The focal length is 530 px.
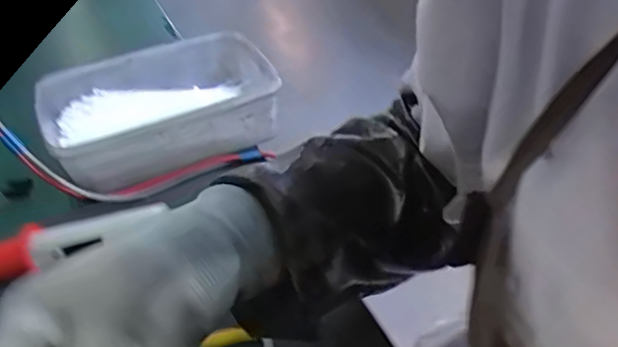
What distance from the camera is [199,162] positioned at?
0.512 meters

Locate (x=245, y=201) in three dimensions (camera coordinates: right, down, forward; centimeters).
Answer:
(-3.0, 1.3, 24.9)

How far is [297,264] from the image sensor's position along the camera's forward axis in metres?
0.259

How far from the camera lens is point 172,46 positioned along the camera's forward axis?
1.903ft

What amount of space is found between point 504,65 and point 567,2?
0.031 meters

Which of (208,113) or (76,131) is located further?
(76,131)

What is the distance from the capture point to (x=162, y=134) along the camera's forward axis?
0.475 m

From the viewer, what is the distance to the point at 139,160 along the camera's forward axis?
0.483 meters

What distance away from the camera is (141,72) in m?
0.590

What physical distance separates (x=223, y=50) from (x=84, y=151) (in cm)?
22.7

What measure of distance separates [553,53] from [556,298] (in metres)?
0.085

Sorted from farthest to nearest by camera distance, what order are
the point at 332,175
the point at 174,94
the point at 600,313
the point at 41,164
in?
the point at 174,94 → the point at 41,164 → the point at 332,175 → the point at 600,313

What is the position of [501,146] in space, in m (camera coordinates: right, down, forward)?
(0.076, -0.011, 0.209)

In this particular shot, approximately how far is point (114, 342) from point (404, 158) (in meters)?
0.192

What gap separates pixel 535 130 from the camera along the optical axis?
0.190 m

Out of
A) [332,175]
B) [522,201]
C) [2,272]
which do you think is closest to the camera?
[522,201]

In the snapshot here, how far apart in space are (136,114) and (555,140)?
48.5 centimetres

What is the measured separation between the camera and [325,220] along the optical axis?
0.264 metres

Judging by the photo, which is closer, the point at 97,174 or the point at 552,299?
the point at 552,299

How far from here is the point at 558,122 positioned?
18.4cm

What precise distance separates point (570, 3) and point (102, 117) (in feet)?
1.624

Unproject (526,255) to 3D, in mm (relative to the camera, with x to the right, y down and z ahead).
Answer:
(79, 30, 190)

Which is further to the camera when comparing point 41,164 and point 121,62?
point 121,62
